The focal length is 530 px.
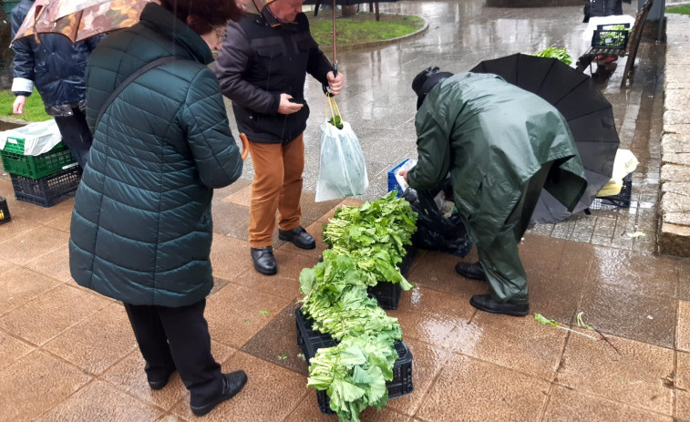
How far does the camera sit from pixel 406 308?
3537mm

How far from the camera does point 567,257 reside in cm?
402

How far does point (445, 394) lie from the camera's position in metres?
2.78

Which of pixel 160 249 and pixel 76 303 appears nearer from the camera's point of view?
pixel 160 249

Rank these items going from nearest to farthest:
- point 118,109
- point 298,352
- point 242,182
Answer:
point 118,109 → point 298,352 → point 242,182

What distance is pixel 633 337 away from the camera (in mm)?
3107

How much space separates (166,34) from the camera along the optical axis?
2162mm

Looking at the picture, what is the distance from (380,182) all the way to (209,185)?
343 centimetres

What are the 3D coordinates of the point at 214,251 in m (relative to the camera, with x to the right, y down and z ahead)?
(-1.08, 0.33, 4.45)

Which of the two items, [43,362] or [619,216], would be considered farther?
[619,216]

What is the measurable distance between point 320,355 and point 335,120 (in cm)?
225

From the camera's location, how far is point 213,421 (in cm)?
269

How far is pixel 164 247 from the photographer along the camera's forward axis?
2.27 meters

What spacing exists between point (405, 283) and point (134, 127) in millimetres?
1841

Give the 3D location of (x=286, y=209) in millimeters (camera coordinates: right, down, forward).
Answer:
(-480, -15, 4402)

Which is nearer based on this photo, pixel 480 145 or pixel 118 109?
pixel 118 109

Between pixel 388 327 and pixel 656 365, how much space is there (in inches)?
58.0

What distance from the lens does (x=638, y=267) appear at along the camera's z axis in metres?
3.81

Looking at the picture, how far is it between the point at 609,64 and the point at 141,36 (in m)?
9.08

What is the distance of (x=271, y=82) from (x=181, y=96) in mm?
1701

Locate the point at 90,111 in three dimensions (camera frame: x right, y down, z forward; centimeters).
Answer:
(-107, -42, 226)

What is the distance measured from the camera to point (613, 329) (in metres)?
3.19

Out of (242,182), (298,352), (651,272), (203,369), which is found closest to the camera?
(203,369)
